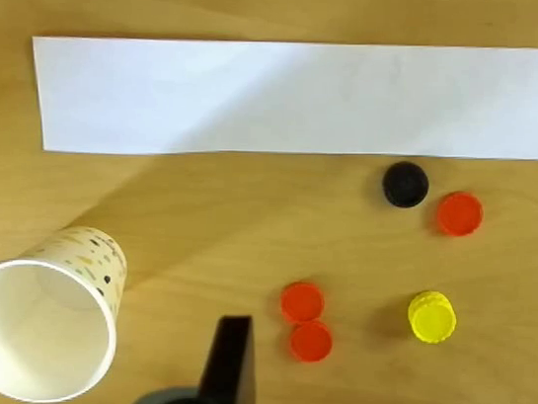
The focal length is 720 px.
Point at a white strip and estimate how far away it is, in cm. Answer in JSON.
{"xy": [137, 96], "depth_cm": 47.8}
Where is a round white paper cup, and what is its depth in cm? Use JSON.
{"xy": [37, 308], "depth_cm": 49.9}
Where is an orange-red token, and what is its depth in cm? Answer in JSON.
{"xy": [462, 206], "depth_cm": 50.4}
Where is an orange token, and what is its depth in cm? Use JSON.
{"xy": [299, 298], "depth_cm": 52.5}
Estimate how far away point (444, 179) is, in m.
0.503
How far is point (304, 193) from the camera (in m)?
0.504
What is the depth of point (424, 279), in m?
0.528
